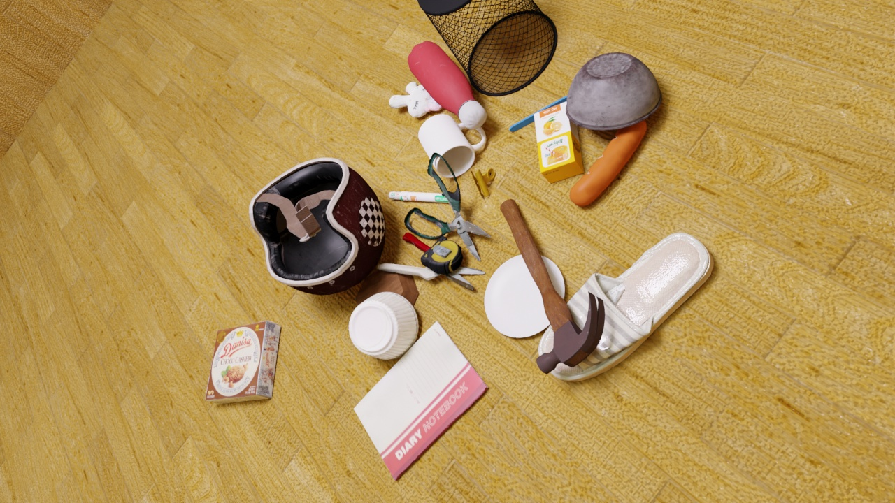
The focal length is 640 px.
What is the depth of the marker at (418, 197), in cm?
117.5
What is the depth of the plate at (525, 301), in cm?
98.8
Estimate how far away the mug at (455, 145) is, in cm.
115.0
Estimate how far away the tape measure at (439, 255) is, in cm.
106.6
